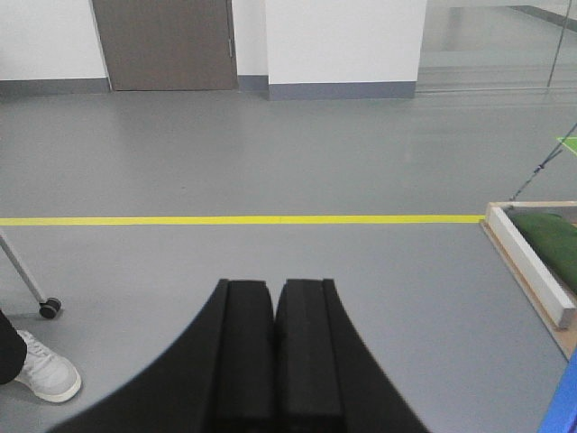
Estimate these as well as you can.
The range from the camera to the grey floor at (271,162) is 2.16m.
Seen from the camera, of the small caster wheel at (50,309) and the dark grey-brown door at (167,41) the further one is the dark grey-brown door.
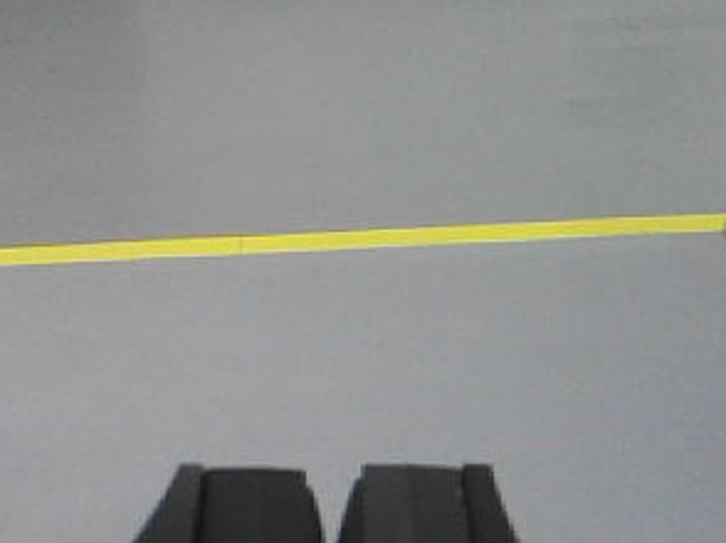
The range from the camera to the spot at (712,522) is 1.36m.
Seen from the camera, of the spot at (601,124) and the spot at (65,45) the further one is the spot at (65,45).
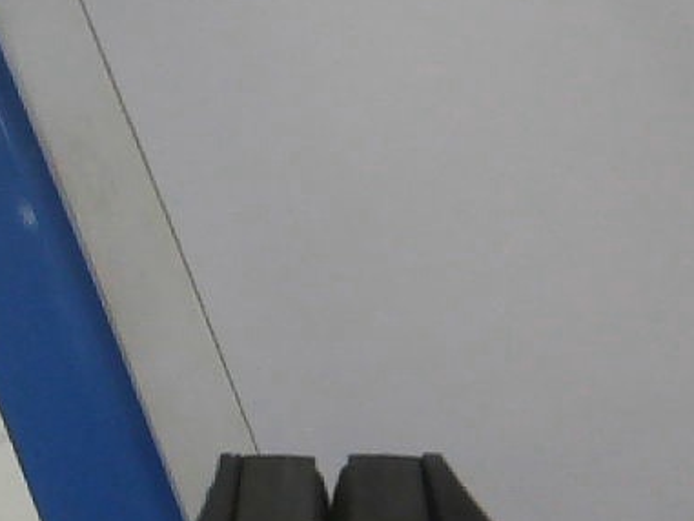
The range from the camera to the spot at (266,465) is 0.10m.
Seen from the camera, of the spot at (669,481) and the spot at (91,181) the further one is the spot at (91,181).
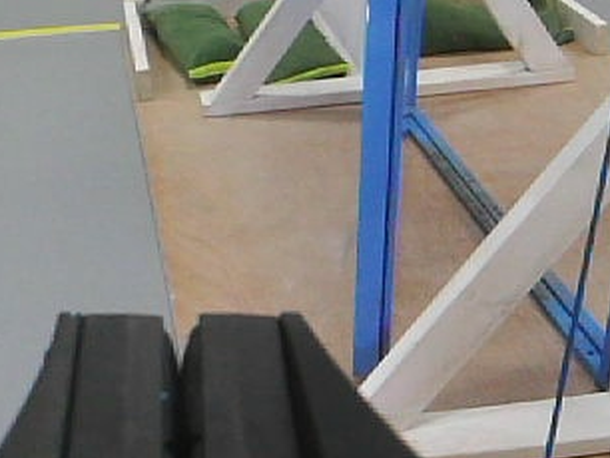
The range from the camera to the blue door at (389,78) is 1.24m.
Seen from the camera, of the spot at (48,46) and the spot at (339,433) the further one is the spot at (48,46).
